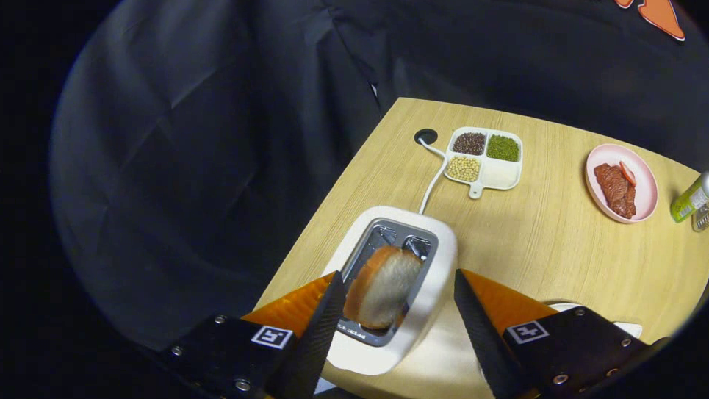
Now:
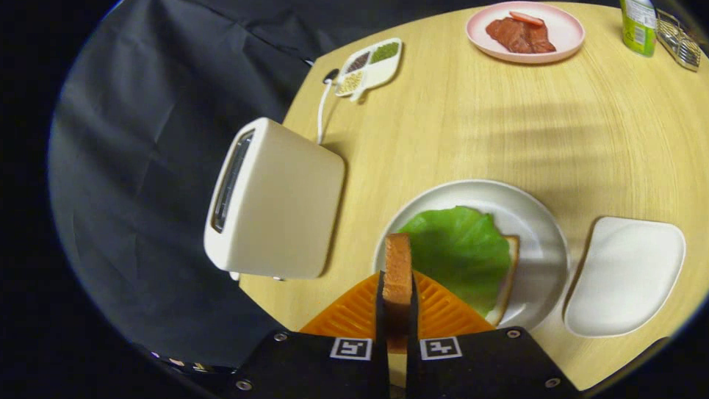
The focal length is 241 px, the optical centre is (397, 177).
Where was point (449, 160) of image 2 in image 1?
[548, 289]
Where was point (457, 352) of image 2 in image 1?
on the gripper
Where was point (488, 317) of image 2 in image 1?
hidden
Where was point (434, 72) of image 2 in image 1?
[548, 197]
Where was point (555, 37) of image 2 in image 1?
[638, 199]
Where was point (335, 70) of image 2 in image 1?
[430, 131]
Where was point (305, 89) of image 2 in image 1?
[384, 133]
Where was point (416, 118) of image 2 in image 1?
[530, 243]
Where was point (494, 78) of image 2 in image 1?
[592, 225]
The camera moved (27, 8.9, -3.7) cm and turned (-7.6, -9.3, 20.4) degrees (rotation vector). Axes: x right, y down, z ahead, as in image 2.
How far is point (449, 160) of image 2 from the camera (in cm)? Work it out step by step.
Match in image 1: (548, 289)
Lens distortion: too large to triangulate
Depth by eye ~ 29.7 cm
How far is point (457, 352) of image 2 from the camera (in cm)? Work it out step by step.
Match in image 1: it moves with the camera, so can't triangulate
Depth by eye ~ 5.8 cm
